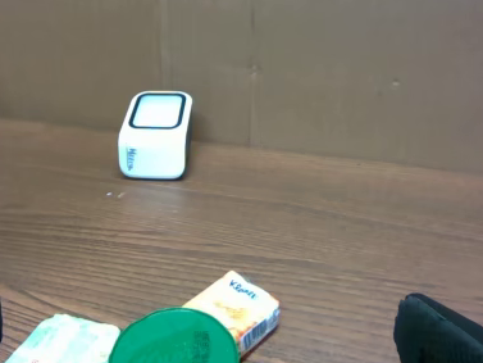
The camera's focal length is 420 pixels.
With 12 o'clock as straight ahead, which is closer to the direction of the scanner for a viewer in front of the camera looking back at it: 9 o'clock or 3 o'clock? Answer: 3 o'clock
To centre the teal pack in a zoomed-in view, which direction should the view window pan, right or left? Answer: left
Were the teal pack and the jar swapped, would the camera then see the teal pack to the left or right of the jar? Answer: right
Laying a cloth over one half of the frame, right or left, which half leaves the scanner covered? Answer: left
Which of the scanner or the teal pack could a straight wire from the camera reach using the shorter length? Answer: the teal pack
